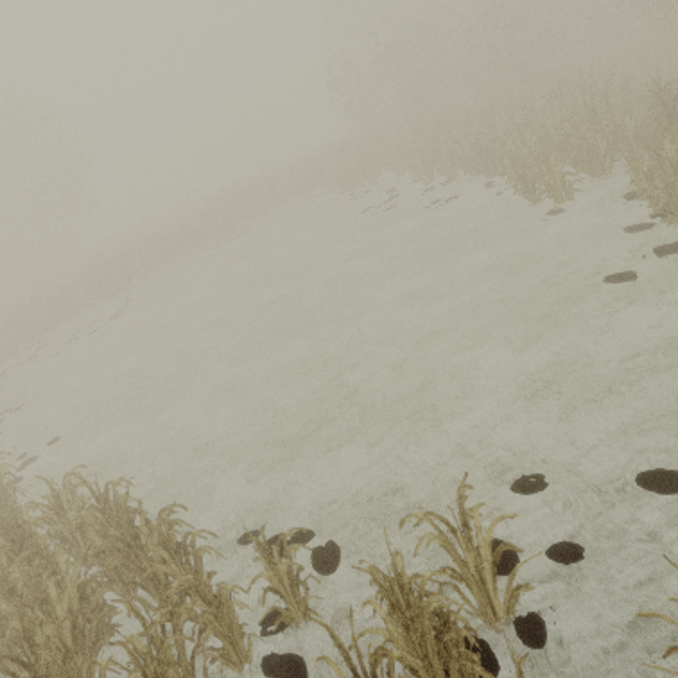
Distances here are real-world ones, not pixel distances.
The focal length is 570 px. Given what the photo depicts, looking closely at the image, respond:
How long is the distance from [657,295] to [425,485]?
5.60 metres

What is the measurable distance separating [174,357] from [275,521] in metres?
9.53

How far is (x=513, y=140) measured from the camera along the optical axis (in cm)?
1693

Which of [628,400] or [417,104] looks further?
[417,104]

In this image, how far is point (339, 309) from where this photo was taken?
16169mm

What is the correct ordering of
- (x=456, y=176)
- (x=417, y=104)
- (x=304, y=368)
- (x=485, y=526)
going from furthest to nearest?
(x=417, y=104) → (x=456, y=176) → (x=304, y=368) → (x=485, y=526)

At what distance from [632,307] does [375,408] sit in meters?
4.85

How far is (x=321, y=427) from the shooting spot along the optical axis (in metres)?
11.4

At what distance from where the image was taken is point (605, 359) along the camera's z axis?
1005 cm

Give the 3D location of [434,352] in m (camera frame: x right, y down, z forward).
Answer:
(1.89, 0.18, 12.30)

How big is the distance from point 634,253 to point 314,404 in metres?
7.16

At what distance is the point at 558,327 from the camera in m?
11.4

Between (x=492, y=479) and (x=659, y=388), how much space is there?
275 cm

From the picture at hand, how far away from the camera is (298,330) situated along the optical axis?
52.3 feet

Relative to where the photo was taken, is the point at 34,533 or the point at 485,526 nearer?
the point at 485,526

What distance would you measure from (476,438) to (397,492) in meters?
1.51

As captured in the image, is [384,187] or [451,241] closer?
[451,241]

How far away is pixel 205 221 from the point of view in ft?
99.8

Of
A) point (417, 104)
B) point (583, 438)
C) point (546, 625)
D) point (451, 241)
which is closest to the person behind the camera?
point (546, 625)

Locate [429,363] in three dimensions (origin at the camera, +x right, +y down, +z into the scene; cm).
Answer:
(173, 39, 1201)

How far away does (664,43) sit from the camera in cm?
2463

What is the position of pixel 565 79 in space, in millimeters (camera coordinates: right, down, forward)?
(7522, -8782, 19479)

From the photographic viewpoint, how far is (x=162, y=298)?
2455 cm
